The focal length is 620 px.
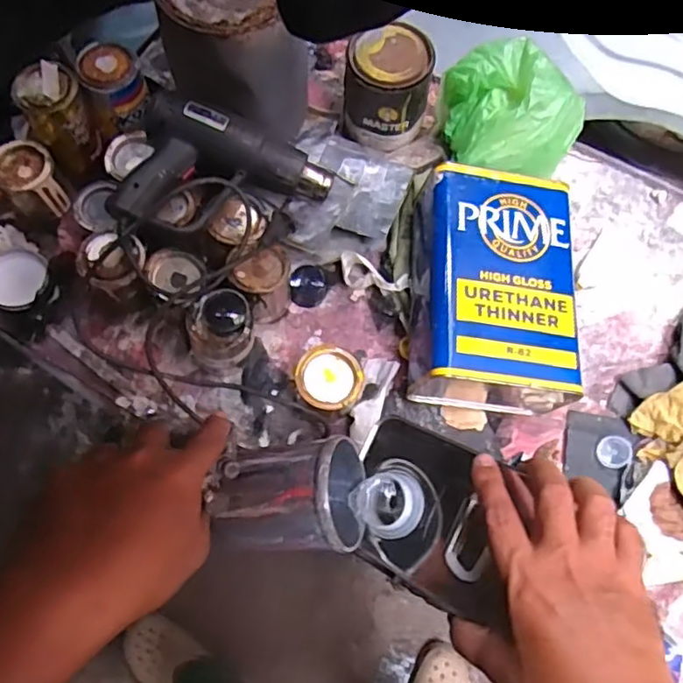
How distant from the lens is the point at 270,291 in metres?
0.70

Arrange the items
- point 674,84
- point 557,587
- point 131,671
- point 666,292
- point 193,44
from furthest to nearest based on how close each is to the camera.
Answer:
point 674,84
point 131,671
point 666,292
point 193,44
point 557,587

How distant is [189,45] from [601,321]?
587 mm

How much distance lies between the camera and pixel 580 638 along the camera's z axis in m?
0.34

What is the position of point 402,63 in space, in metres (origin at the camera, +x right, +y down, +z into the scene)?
(0.072, -0.330, 0.733)

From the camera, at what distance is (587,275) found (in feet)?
2.56

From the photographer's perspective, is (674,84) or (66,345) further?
(674,84)

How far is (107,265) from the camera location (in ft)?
2.25

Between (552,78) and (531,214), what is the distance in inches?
6.62

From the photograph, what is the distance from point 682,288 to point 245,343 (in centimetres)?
55.5

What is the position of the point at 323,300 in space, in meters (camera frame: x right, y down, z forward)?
(-0.022, -0.051, 0.773)

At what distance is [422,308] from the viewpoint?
0.70m

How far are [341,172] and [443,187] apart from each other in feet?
0.53

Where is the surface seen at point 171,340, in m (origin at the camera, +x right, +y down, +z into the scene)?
(-0.206, -0.002, 0.746)

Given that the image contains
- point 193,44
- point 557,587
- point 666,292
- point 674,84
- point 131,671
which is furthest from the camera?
point 674,84

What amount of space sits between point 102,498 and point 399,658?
110.8cm

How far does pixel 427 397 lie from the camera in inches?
27.85

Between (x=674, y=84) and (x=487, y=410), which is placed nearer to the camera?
(x=487, y=410)

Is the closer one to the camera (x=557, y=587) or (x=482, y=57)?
(x=557, y=587)

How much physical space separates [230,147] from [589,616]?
59.0 cm

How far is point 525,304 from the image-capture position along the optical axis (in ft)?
2.12

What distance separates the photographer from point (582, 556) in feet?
1.18

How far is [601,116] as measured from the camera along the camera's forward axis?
140.0cm
